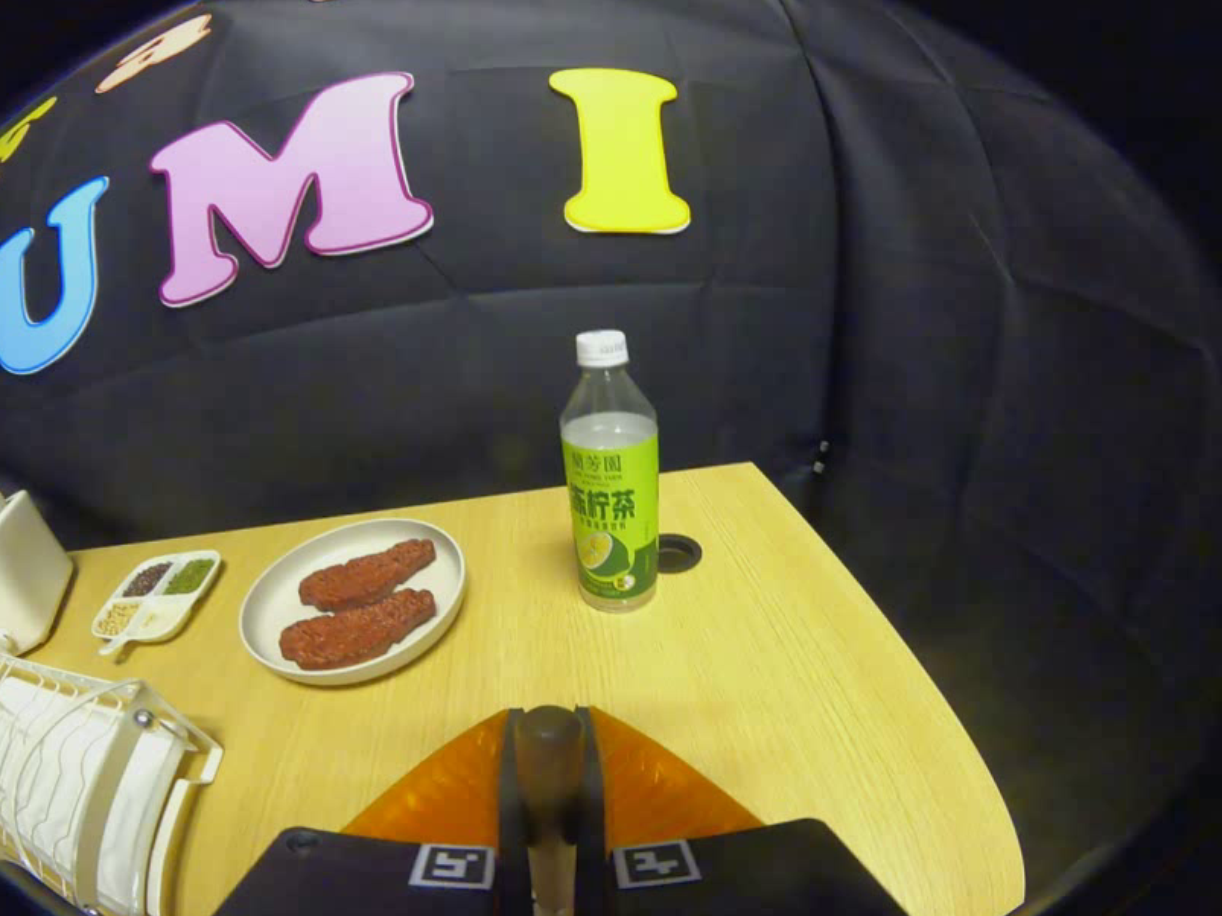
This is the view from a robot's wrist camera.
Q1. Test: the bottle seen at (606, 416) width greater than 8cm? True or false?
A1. false

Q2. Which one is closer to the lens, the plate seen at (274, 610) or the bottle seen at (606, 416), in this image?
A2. the bottle

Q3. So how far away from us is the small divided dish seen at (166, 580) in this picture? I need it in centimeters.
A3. 42.3cm

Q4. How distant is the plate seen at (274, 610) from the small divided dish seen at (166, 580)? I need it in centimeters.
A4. 18.8cm

